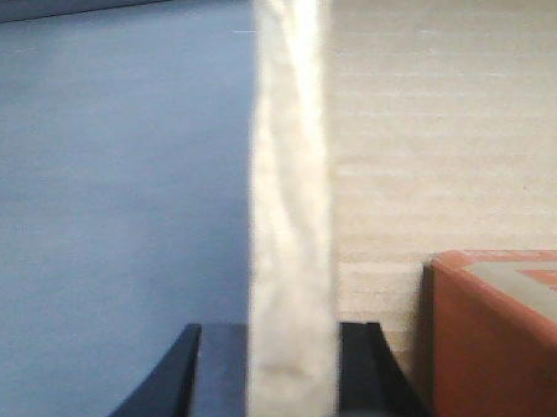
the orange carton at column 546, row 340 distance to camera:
14.0 cm
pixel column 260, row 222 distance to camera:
8.1 cm
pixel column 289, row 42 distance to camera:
7.9 cm
